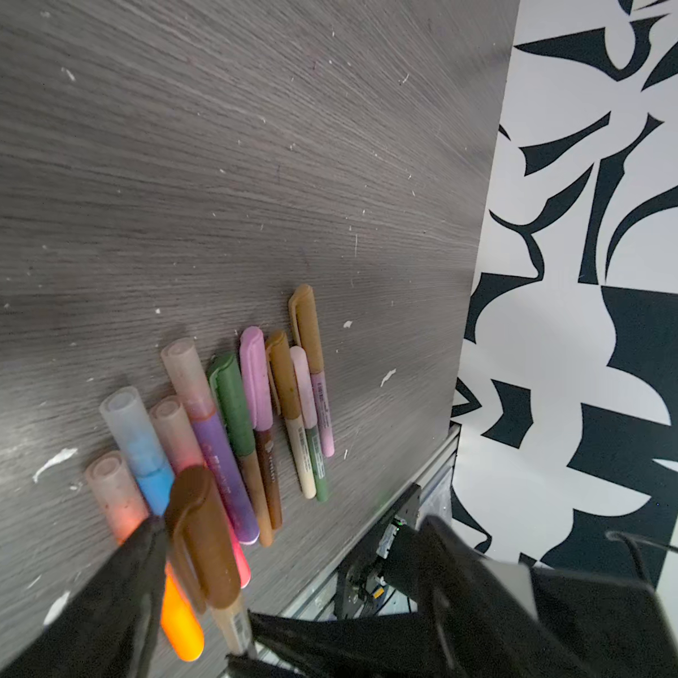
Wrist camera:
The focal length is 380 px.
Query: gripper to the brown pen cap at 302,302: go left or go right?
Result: right
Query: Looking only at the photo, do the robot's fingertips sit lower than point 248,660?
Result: no
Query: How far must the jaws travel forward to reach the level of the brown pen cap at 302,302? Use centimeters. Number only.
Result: 15.4
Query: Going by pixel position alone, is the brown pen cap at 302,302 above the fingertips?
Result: yes
